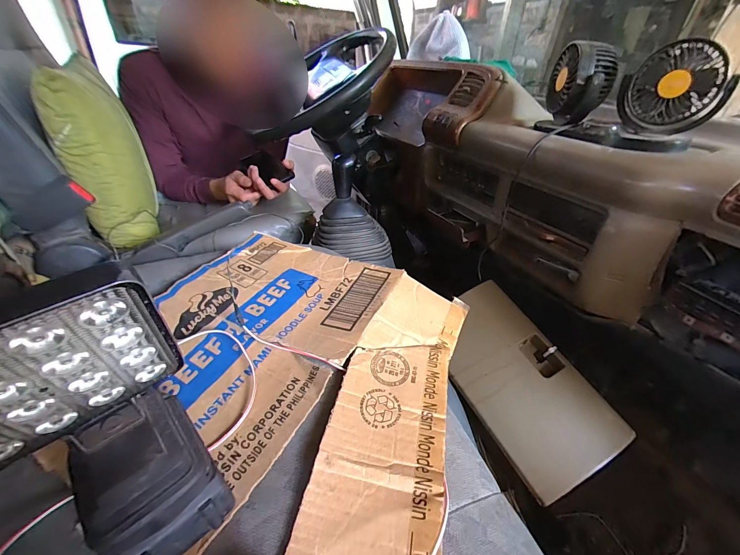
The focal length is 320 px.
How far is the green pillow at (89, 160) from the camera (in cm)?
64.3
